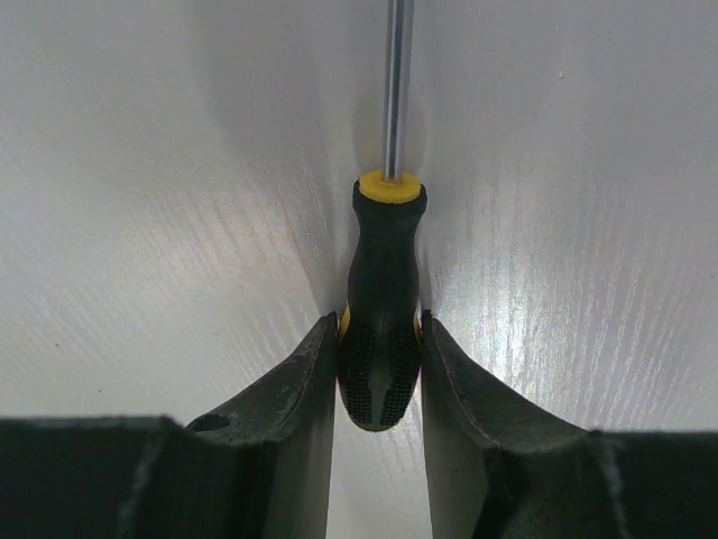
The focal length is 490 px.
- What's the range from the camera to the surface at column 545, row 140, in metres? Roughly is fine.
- 0.11 m or so.
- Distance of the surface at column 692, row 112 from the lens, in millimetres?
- Its depth is about 105 mm.
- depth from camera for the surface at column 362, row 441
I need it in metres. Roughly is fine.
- 0.20 m.
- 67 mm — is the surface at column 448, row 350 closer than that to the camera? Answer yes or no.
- no
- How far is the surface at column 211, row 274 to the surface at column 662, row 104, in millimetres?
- Estimated: 123 mm.
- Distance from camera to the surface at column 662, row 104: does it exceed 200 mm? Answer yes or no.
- no
